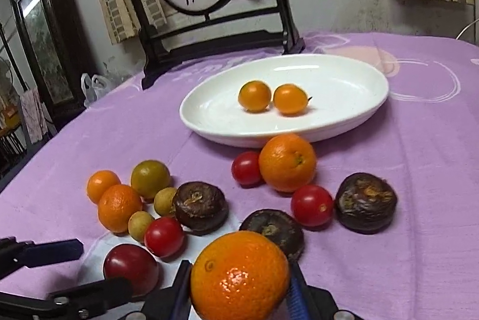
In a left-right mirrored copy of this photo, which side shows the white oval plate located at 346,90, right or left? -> Left
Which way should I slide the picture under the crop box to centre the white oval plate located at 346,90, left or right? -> Left
